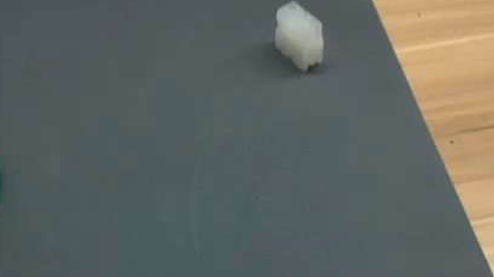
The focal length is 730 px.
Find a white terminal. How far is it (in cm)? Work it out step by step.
Pixel: (301, 30)
Endpoints: (277, 17), (322, 56)
Size in the image = √((322 − 277)² + (56 − 17)²) = 60 px
Actual size ≈ 3.1 cm
Distance from the camera = focal length × actual size ÷ size in the image = 730 × 3.1 ÷ 60 = 37.7 cm
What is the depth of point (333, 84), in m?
0.367
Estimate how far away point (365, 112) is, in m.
0.355
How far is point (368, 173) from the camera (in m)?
0.334
